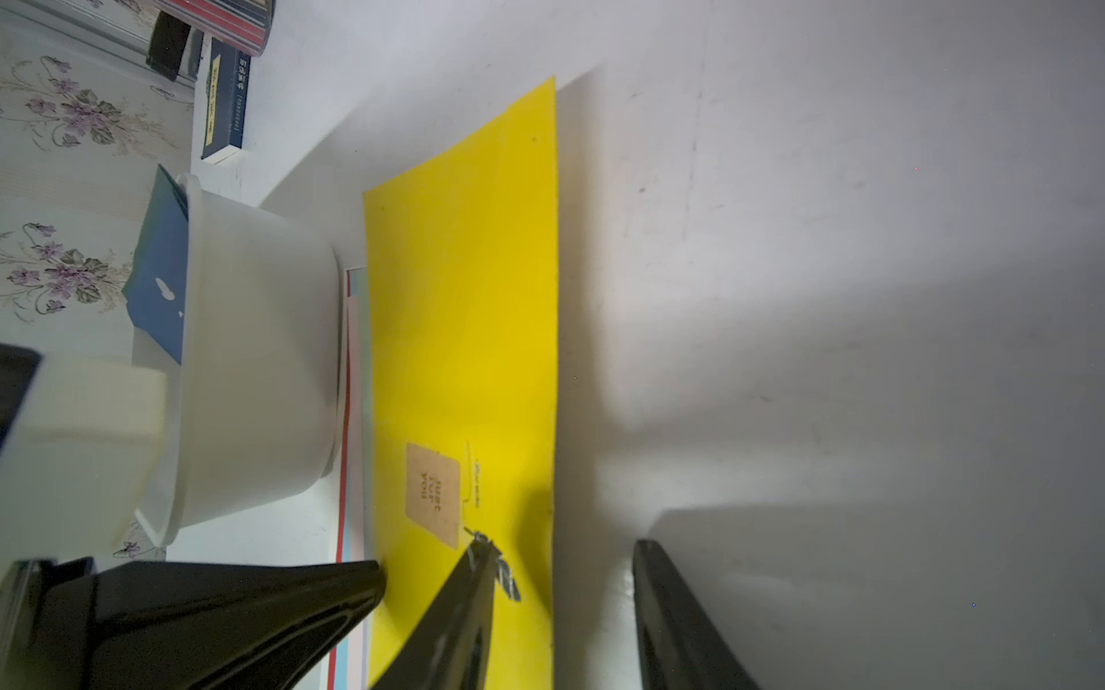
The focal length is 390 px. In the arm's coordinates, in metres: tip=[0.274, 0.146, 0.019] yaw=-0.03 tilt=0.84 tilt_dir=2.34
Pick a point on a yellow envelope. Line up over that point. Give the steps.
Yellow envelope: at (462, 219)
Spot straight below the gripper: (594, 541)
Error right in the picture ≈ -0.043 m
Error up in the picture ≈ 0.092 m
Picture right, in the arm's axes = (cos(yaw), sin(yaw)) = (cos(-0.03), sin(-0.03)) = (1.000, -0.030)
Picture up, in the arm's axes = (-sin(yaw), cos(yaw)) = (0.030, 1.000)
Move = error right × picture right + error up × picture up = -0.043 × (1.000, -0.030) + 0.092 × (0.030, 1.000) = (-0.040, 0.093) m
Target = tip + move = (0.274, 0.146) + (-0.040, 0.093) = (0.234, 0.239) m
Length of the move = √((-0.040)² + 0.093²) = 0.101 m
Lined up to begin with (within 0.02 m)? 0.101 ≥ 0.02, so no
